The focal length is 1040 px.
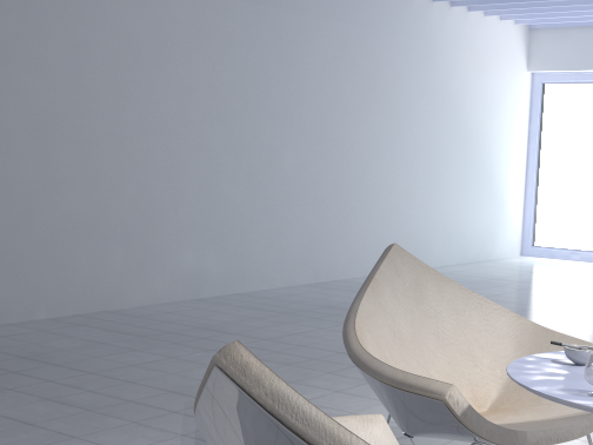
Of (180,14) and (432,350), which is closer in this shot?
(432,350)

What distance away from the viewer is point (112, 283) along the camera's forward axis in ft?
21.7

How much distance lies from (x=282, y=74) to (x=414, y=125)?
6.64 ft

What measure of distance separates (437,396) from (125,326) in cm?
363

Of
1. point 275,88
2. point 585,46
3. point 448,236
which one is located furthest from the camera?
point 585,46

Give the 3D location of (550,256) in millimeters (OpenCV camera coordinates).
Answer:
(2753, 367, 11417)

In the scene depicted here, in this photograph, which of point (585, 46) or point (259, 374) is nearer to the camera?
point (259, 374)

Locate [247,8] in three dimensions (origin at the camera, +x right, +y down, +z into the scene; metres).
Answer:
(-0.35, -1.53, 7.51)

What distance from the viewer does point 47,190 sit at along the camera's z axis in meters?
6.14

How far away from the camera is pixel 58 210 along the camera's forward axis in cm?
622

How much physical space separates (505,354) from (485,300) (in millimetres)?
195

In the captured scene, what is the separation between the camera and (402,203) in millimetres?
9466

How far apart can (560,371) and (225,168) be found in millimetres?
5065

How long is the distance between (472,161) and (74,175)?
523cm

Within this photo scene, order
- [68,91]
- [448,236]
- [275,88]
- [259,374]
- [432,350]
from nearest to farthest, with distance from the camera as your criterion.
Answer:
[259,374] → [432,350] → [68,91] → [275,88] → [448,236]

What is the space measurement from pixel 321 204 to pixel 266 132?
93cm

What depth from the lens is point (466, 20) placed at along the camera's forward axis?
10.2 m

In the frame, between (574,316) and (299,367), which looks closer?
(299,367)

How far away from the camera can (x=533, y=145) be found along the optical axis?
11.5 metres

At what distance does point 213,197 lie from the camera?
7354mm

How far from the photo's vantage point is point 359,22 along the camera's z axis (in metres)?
8.68

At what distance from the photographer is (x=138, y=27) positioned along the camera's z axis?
6652 mm

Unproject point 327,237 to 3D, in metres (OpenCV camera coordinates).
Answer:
(0.25, 0.12, 8.53)
